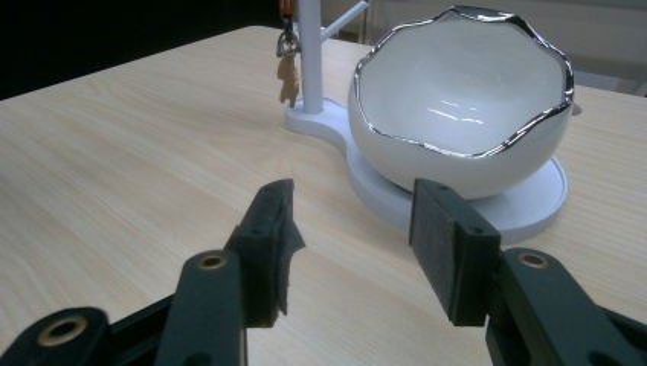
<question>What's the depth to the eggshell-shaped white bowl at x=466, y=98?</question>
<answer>Looks like 25.2 cm.</answer>
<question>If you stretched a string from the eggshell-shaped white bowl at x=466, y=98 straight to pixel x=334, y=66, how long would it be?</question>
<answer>About 26.5 cm, straight-line.</answer>
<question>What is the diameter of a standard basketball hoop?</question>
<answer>18 inches (about 46 cm)</answer>
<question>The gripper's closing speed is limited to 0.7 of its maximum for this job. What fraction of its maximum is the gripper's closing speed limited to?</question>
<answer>The closing speed is limited to 0.7 of its maximum.</answer>
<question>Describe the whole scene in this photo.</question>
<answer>A glossy white bowl with a shiny silver rim sits on a pale stand on a light wood-look table. A small keychain-like item hangs from the stand's post. Two dark gripper fingers reach in from the bottom of the view.</answer>
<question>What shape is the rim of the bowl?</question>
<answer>Wavy and roughly circular</answer>
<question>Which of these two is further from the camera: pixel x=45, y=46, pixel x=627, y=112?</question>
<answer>Pixel x=45, y=46 is the farther one.</answer>
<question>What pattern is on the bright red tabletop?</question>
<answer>The tabletop is light wood-coloured, not red.</answer>
